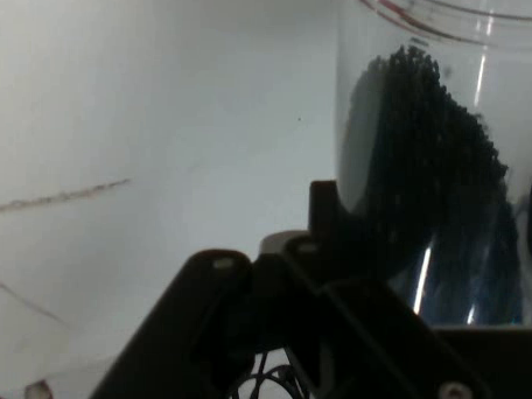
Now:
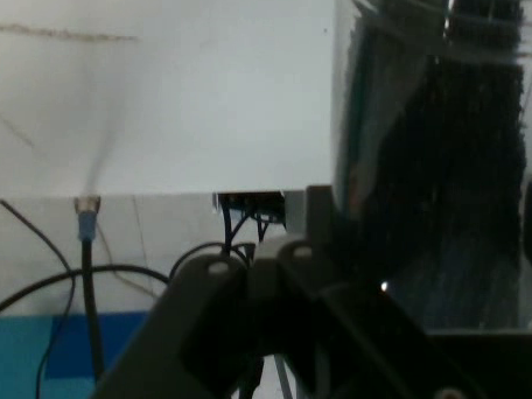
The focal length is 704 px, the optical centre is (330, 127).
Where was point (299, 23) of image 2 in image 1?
[273, 121]
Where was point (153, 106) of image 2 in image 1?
[160, 241]
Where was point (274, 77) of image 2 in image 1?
[265, 178]
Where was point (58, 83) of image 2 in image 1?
[66, 246]
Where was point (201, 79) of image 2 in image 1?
[198, 201]
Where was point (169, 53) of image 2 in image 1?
[163, 184]
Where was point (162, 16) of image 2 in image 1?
[148, 152]
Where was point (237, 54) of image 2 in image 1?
[225, 166]
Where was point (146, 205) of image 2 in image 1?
hidden
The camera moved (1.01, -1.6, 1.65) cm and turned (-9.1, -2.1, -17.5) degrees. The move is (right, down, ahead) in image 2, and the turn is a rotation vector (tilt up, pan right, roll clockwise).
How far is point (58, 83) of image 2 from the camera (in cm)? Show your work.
Same point in image 1: (66, 246)
Lens distortion: small
With the camera's turn undone = (66, 246) rotated by (9.1, 2.1, 17.5) degrees = (90, 55)
Shift in x = 90 - 58 = 32 px
Pixels from centre = 90 - 330 = -240 px
Depth = (focal length × move right - pixels from centre × move ahead) / shift = (704 × 1.01 - (-240) × 1.65) / 32 = (711.04 - (-396)) / 32 = 1107.04 / 32 = 34.6 cm
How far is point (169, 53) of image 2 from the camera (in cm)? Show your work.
Same point in image 1: (163, 184)
Lens distortion: small
With the camera's turn undone = (163, 184) rotated by (9.1, 2.1, 17.5) degrees = (196, 25)
Shift in y = 25 - 53 = -28 px
Pixels from centre = 25 - 127 = -102 px
Depth = (focal length × move down - pixels from centre × move ahead) / shift = (704 × (-1.6) - (-102) × 1.65) / (-28) = (-1126.4 - (-168.3)) / (-28) = -958.1 / (-28) = 34.2 cm
